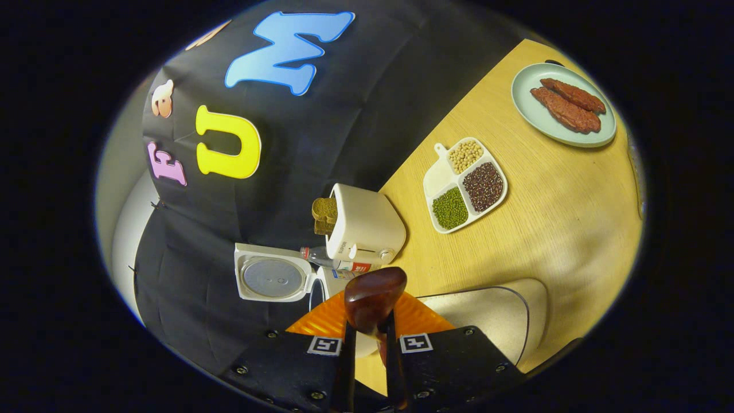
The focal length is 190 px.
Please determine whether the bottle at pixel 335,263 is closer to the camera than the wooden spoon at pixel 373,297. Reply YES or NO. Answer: NO
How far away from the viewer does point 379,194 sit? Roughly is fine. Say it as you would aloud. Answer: Twenty-one inches
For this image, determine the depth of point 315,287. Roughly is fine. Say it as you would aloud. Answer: Nineteen inches
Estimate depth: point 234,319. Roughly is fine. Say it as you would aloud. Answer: Thirty-five inches
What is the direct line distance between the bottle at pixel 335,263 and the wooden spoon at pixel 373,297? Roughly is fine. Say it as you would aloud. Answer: Fourteen inches
